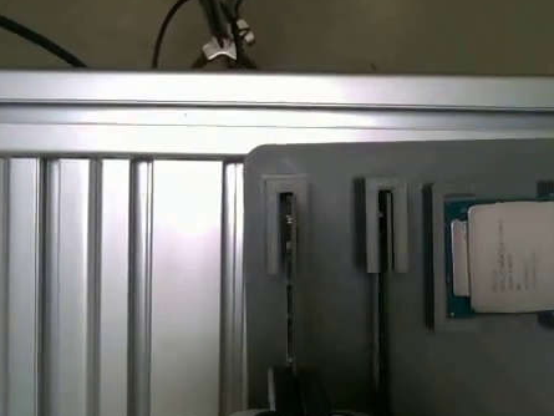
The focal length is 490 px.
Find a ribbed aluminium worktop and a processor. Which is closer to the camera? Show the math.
Ribbed aluminium worktop: pixel (44, 304), depth: about 21.1 cm
Processor: pixel (516, 254), depth: about 18.6 cm
Comparison: 18.6 < 21.1
Answer: processor
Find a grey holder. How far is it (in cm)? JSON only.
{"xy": [479, 392], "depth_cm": 19.9}
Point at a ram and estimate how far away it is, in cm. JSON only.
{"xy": [286, 269], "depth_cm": 18.3}
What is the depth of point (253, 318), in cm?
19.8
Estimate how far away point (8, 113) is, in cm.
21.2
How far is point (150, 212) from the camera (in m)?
0.21
